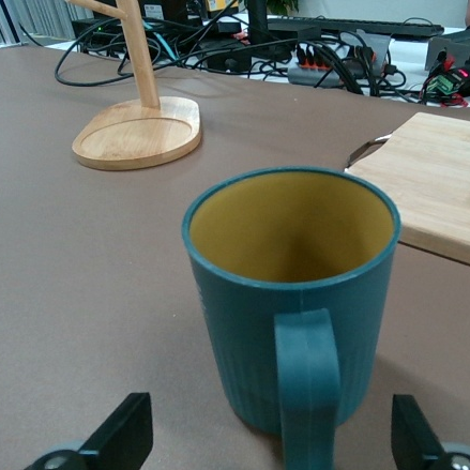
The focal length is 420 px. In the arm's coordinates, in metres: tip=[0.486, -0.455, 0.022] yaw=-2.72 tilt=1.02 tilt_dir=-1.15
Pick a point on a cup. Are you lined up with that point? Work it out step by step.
Cup: pixel (289, 289)
Going straight down, the gripper lands at: (271, 418)
Offset right in the picture ≈ 0.009 m
Offset up in the picture ≈ 0.001 m
Picture right, in the arm's axes = (cos(yaw), sin(yaw)) = (cos(-2.72), sin(-2.72)) = (-0.912, -0.409)
Picture up, in the arm's axes = (-sin(yaw), cos(yaw)) = (0.409, -0.912)
Move = offset right × picture right + offset up × picture up = 0.009 × (-0.912, -0.409) + 0.001 × (0.409, -0.912) = (-0.008, -0.005) m
New position = tip + move = (0.486, -0.455) + (-0.008, -0.005) = (0.478, -0.460) m
Distance to move = √((-0.008)² + (-0.005)²) = 0.009 m
Lined up (within 0.02 m)? 0.009 < 0.02, so yes
